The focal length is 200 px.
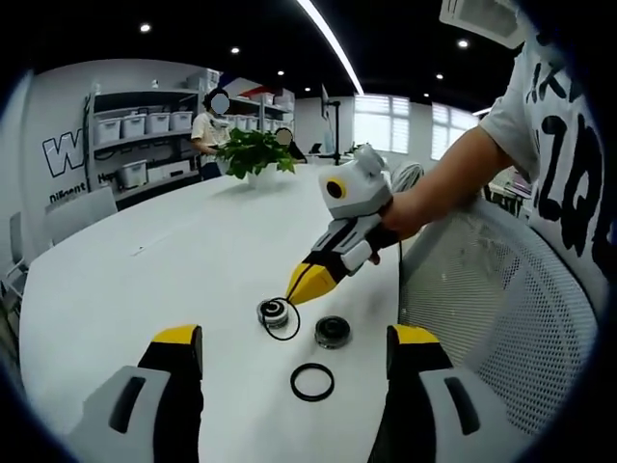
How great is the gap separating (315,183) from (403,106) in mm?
5304

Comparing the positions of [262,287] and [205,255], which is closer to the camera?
[262,287]

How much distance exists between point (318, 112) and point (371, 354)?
5989mm

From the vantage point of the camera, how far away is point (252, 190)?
919 millimetres

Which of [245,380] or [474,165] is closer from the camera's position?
[245,380]

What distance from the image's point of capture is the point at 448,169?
0.24 m

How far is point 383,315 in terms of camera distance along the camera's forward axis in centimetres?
26.3

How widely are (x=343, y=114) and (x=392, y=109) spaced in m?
1.42

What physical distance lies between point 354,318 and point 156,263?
409mm

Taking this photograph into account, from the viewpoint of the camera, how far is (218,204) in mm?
728

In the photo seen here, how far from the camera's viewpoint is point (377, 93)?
4377 millimetres

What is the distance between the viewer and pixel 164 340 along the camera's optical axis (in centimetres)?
7.6

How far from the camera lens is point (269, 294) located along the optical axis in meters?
0.30

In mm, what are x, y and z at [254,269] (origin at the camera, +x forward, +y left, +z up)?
(364, 92, -61)

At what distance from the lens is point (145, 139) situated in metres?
1.44

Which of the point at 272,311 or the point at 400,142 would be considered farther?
the point at 400,142

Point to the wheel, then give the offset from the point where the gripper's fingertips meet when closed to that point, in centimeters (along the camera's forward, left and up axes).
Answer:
(273, 311), offset (13.4, 4.5, -3.8)

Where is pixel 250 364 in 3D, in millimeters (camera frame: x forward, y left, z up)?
(195, 63, -146)
